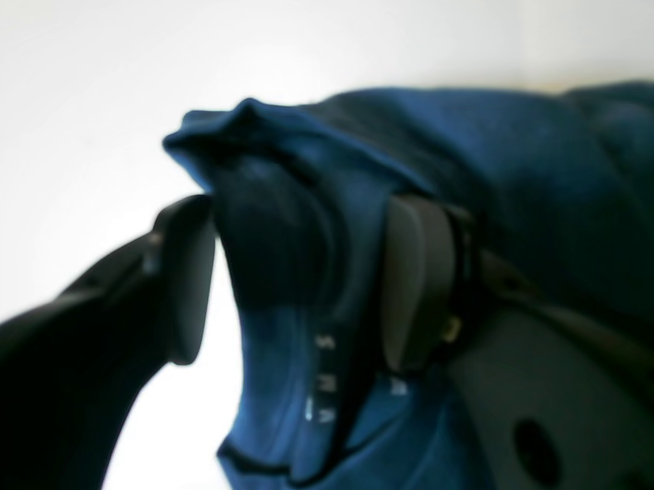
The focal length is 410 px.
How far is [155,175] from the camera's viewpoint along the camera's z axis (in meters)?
0.23

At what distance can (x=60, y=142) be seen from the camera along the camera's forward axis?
0.798ft

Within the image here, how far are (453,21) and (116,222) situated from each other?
208 mm

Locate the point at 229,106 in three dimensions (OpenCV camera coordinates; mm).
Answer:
(-55, -77, 223)

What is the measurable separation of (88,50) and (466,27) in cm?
22.6

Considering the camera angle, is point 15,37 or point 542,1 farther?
point 15,37

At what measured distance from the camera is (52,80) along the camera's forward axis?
9.92 inches

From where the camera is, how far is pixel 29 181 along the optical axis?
244 mm

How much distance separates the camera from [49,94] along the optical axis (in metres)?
0.25

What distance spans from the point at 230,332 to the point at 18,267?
5.76 inches

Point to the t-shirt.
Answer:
(563,197)

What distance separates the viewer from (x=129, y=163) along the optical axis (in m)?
0.23

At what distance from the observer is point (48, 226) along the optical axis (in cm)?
23.6

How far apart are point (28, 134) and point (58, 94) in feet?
0.11

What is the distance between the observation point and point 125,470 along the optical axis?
206mm

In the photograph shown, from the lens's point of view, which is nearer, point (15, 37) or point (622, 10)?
point (622, 10)

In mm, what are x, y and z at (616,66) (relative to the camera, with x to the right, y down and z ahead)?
(128, -80, 189)
